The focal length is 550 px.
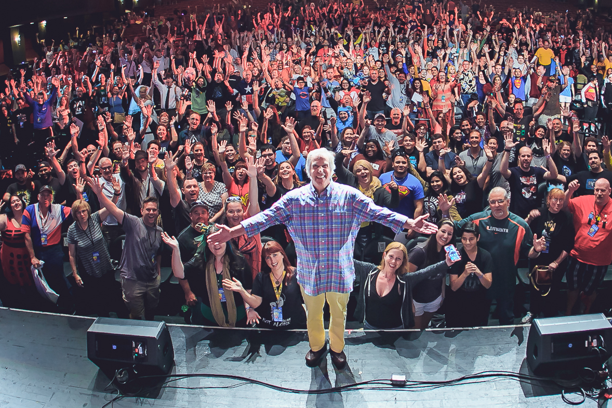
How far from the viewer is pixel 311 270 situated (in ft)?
9.59

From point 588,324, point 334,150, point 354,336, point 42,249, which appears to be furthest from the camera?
point 334,150

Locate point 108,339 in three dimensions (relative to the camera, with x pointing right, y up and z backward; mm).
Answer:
(-1080, -744, -3210)

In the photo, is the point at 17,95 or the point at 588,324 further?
the point at 17,95

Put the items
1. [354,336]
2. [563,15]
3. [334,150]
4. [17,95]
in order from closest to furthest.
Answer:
[354,336] < [334,150] < [17,95] < [563,15]

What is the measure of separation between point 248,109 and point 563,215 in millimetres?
3688

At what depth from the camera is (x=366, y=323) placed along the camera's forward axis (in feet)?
11.6

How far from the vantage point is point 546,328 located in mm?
2950

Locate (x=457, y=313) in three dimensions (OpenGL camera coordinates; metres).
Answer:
(0.99, -0.71, -3.54)

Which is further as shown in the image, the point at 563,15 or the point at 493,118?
the point at 563,15

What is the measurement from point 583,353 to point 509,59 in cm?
610

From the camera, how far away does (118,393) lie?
3.21 m

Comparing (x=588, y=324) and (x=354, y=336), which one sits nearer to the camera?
(x=588, y=324)

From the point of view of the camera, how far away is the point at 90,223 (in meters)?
3.93

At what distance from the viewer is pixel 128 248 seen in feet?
12.5

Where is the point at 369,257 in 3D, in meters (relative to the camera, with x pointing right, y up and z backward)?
(0.49, -0.40, -4.15)

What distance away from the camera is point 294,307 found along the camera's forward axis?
3.53m

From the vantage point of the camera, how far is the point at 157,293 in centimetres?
391

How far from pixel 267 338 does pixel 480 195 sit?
2.00 metres

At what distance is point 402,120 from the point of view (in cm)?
569

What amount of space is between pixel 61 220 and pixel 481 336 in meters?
3.10

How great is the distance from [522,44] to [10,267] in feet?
28.7

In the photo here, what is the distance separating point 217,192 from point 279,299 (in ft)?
4.09
